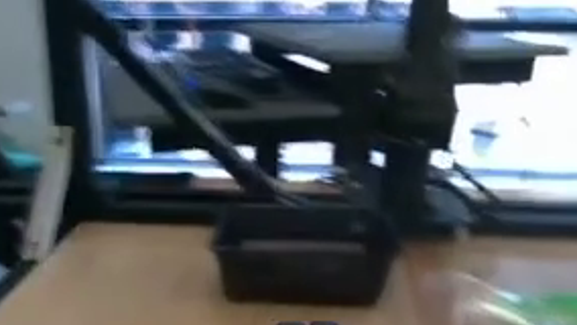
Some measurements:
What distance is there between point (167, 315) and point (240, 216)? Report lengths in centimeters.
13.3
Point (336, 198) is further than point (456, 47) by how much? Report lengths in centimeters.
12.2
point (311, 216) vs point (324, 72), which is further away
point (324, 72)
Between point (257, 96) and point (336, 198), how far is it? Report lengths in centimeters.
35.5
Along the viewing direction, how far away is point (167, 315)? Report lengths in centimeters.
51.9
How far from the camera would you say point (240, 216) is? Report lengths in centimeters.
61.7
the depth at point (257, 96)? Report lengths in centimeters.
107.1
